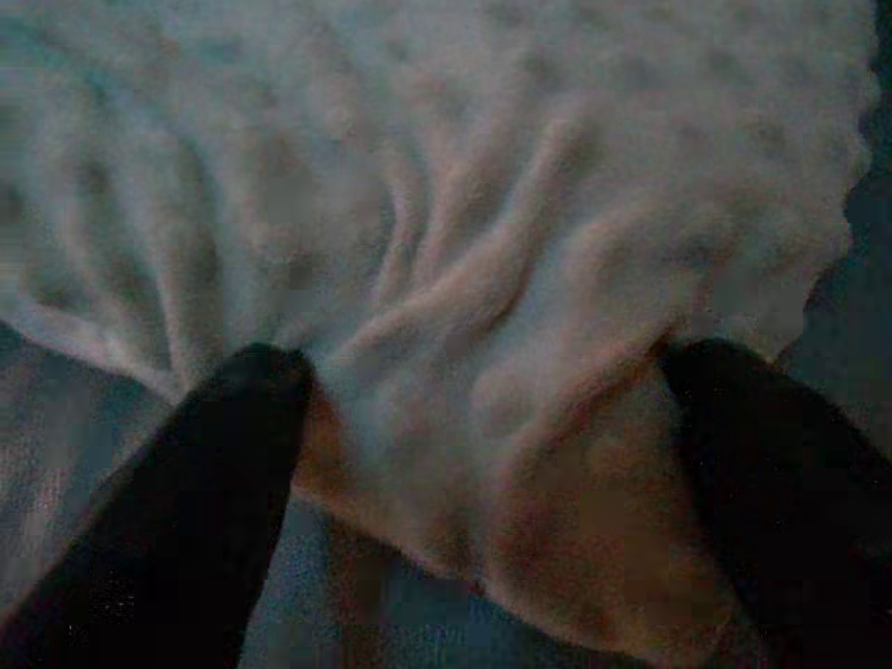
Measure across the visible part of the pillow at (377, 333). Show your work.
True size ≈ 14.2 cm
Edge pixels: (20, 333), (799, 333)
Apparent size = 799 − 20 = 779 px
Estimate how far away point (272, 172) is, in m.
0.09
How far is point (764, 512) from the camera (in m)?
0.07
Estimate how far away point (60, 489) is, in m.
0.11
